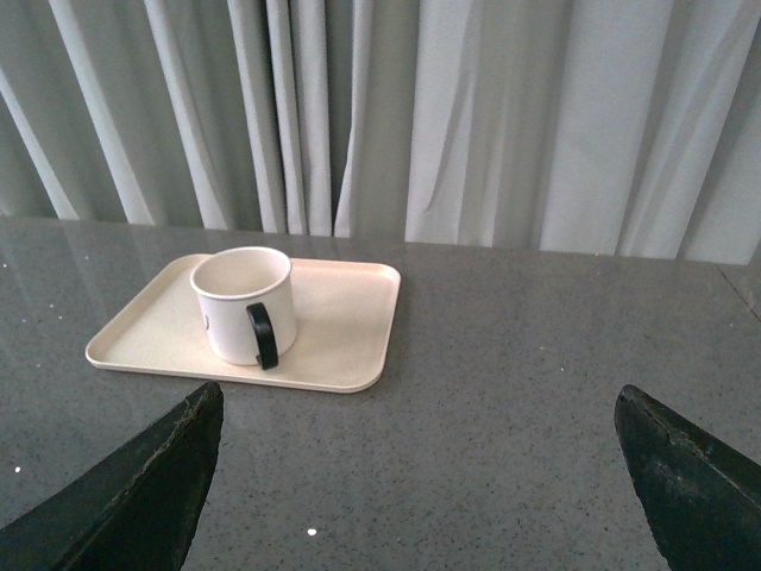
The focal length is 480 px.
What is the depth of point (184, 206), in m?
0.77
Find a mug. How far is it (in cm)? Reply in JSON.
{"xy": [233, 324], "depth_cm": 43.2}
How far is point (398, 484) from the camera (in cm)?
35.3
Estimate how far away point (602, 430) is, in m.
0.39
